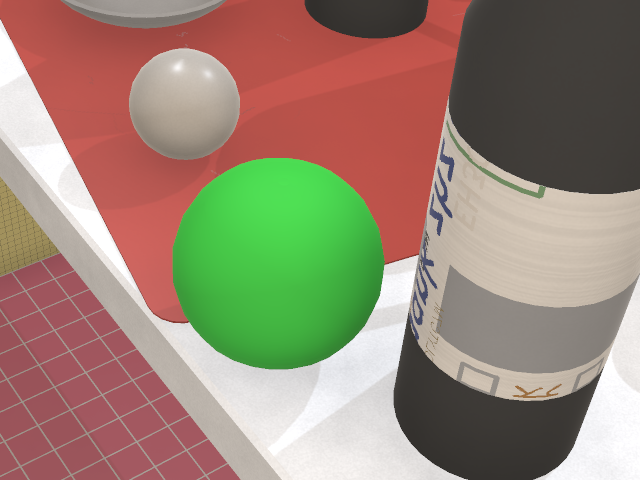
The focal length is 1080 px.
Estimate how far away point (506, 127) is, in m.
0.248
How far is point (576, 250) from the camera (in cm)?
26.3
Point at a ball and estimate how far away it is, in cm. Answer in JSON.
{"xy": [184, 104], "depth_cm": 40.0}
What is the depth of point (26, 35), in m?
0.487
